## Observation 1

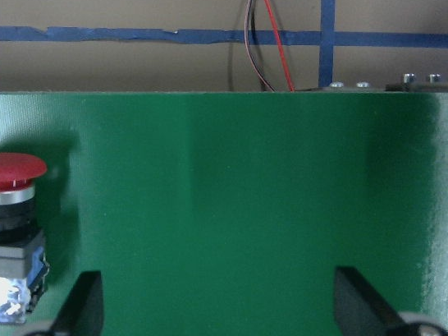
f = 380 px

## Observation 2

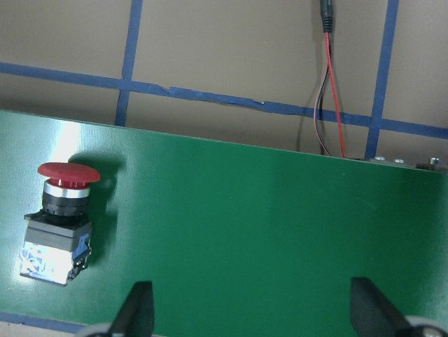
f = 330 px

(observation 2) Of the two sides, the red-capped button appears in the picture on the left.
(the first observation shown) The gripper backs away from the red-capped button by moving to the right.
